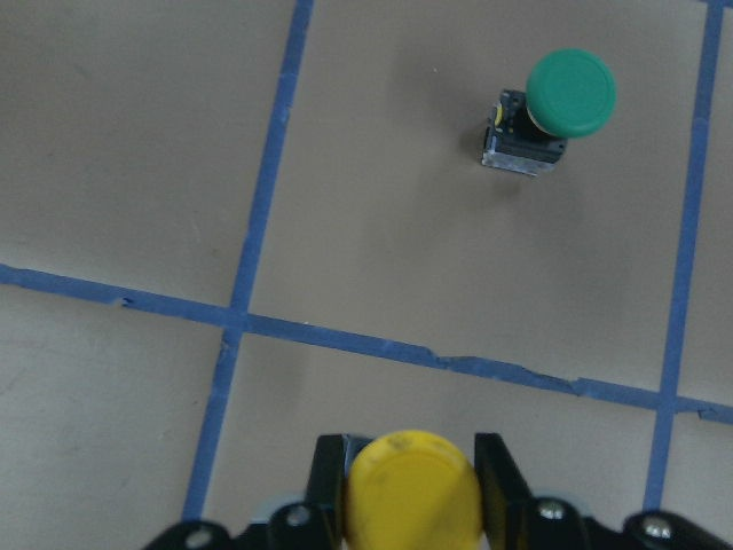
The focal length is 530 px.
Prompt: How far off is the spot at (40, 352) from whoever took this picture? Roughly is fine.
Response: About 273 mm.

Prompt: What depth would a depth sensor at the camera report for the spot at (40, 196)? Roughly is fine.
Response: About 279 mm.

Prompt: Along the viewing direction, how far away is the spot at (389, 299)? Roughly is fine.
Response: The camera is 285 mm from the spot at (389, 299).

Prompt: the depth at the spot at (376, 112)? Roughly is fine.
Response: 292 mm or so.

